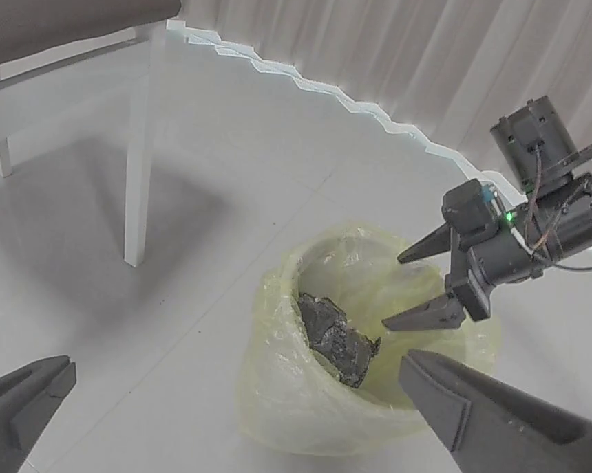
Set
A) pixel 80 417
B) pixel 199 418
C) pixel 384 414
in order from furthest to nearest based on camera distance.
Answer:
pixel 199 418, pixel 80 417, pixel 384 414

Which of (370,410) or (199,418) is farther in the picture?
(199,418)

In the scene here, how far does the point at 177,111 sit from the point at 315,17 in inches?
29.72

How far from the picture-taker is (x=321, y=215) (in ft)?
2.797

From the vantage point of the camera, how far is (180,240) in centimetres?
65.5

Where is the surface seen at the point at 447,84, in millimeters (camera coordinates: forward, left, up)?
(1251, -593, 553)

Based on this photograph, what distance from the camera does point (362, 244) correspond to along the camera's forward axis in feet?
1.490

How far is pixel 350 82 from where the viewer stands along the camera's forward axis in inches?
55.65

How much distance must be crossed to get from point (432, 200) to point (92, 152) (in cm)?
97.2

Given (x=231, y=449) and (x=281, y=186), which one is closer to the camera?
(x=231, y=449)

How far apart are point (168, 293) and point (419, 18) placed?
1282 mm

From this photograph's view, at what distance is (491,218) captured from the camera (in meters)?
0.286

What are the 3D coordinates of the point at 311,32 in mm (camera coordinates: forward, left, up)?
(1343, -89, 837)

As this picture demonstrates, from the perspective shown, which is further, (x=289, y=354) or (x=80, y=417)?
(x=80, y=417)

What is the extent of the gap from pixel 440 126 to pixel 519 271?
1200 mm

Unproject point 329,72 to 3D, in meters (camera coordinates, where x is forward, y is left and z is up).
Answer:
(1.431, -0.160, 0.690)

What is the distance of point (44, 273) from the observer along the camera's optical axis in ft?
1.627

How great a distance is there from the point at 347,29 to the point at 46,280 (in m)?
1.368

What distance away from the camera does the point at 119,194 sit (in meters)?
0.678

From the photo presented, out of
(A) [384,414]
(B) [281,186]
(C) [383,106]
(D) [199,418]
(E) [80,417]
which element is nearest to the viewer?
(A) [384,414]

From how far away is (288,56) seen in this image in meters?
1.466

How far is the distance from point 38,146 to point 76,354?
0.536 m

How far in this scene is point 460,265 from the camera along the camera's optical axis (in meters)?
0.307
